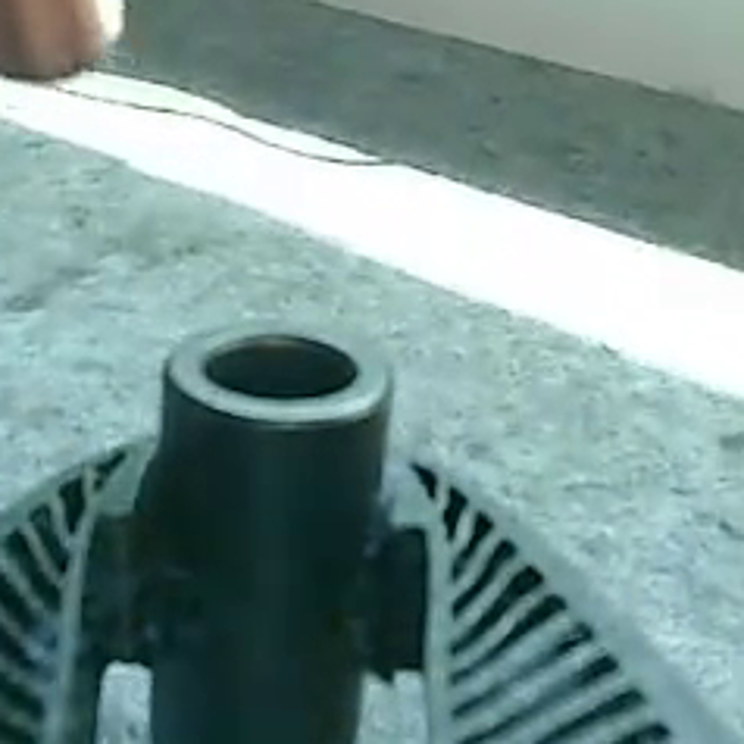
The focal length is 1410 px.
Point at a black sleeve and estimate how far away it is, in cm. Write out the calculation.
Position in the image: (270, 554)
Edges: (133, 551), (370, 567)
Span in pixels = √((370 − 133)² + (567 − 551)²) = 238 px
Physical span ≈ 2.0 cm
Distance = focal length × physical span ÷ span in pixels = 1410 × 2.0 ÷ 238 = 11.8 cm
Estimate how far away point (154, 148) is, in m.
0.466
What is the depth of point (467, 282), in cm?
39.8
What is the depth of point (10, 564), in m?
0.106
